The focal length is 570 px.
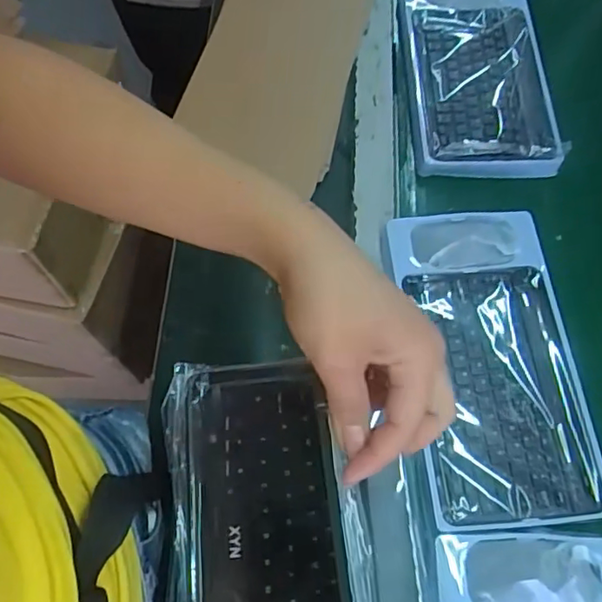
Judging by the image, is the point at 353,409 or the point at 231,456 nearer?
the point at 353,409

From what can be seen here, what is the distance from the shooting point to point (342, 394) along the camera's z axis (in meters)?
0.276

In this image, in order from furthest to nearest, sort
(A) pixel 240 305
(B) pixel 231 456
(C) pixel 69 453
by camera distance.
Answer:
1. (A) pixel 240 305
2. (B) pixel 231 456
3. (C) pixel 69 453

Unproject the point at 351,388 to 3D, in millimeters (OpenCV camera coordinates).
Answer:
(24, 42, 273)

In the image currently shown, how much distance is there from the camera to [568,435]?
1.798ft

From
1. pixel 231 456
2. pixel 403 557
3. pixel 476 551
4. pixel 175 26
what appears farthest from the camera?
pixel 175 26

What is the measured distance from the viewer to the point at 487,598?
483 millimetres

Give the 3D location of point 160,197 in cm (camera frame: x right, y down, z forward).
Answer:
(-7.3, -5.3, 29.2)

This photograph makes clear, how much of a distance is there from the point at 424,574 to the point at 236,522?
0.451 ft

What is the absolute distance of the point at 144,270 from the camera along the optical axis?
37.37 inches

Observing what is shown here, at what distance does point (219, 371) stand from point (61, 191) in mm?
209

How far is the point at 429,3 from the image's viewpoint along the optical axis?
2.604ft

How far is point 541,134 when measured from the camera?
685 millimetres

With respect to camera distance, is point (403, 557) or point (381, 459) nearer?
point (381, 459)

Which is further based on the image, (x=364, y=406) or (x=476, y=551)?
(x=476, y=551)

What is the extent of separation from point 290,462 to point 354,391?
0.564 ft

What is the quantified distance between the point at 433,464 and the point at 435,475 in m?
0.010

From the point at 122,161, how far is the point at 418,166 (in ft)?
1.581

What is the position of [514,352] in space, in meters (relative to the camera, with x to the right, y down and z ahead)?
(0.220, 0.053, 0.589)

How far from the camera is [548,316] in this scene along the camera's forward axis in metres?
0.601

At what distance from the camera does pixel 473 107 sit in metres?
0.718

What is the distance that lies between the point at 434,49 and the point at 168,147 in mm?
603

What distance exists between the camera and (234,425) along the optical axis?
1.435 feet
